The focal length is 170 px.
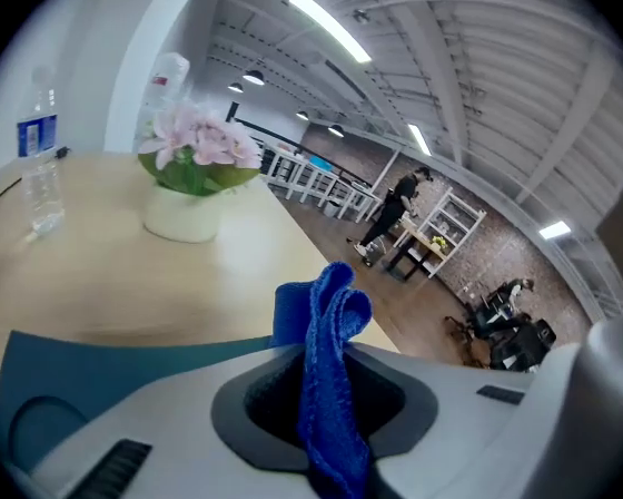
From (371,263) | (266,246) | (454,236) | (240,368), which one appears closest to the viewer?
(240,368)

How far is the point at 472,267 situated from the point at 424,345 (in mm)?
2929

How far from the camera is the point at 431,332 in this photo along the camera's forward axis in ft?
5.839

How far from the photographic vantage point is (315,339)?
8.5cm

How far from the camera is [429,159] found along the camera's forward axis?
3561mm

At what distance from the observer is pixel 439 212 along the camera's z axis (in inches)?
136.72

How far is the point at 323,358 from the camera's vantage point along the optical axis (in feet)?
0.268

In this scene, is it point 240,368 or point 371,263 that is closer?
point 240,368

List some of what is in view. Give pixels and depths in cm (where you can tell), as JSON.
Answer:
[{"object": "cloth", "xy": [332, 391], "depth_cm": 7.4}, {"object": "tray", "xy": [94, 363]}]

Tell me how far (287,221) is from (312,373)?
419mm

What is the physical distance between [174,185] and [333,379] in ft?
0.920

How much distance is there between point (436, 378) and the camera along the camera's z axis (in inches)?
1.81

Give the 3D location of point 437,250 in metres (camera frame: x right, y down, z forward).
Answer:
(1.841, -0.011, 2.106)

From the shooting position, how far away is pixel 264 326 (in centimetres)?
19.5

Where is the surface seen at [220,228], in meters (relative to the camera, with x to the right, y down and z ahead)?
(-0.175, -0.041, 0.304)

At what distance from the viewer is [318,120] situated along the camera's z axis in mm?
5244

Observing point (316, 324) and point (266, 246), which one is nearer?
point (316, 324)

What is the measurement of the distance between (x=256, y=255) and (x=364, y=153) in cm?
557.1
